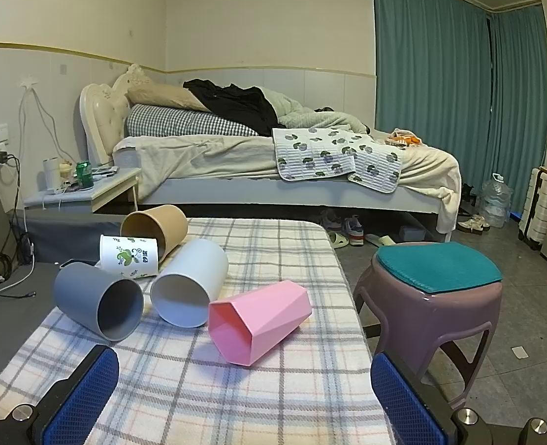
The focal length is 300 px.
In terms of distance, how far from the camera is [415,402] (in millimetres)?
69

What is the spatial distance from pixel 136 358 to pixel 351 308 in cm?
25.7

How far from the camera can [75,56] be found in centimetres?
123.1

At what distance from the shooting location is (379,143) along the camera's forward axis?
5.259 ft

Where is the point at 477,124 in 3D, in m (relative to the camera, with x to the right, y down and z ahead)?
(2.409, -1.219, 2.857)

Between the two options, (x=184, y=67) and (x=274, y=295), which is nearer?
(x=274, y=295)

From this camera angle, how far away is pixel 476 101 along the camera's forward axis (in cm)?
276.5

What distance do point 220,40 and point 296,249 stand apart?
9.297 feet

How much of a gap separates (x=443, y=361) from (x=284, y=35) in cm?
292.2

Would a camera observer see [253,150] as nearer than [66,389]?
No

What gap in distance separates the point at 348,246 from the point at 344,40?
86.02 inches

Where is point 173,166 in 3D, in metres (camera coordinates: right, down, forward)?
(-0.516, -0.300, 1.511)

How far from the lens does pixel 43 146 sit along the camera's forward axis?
3.582 feet

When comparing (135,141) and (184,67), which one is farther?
(184,67)

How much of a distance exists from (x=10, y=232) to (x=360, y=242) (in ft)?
5.570

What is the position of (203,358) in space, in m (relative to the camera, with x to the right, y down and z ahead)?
(-0.068, 0.133, 0.273)

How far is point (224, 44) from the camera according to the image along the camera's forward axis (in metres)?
2.604

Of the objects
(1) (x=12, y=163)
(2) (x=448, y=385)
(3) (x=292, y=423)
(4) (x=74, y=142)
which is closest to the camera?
(3) (x=292, y=423)

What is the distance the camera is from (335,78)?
273.3 centimetres

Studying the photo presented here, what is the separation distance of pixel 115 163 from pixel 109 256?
1384 millimetres

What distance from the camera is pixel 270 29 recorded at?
2.563m

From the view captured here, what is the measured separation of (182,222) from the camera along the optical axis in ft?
1.600

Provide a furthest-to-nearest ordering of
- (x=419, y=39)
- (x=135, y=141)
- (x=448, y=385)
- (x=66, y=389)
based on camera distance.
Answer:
(x=419, y=39) > (x=135, y=141) > (x=448, y=385) > (x=66, y=389)
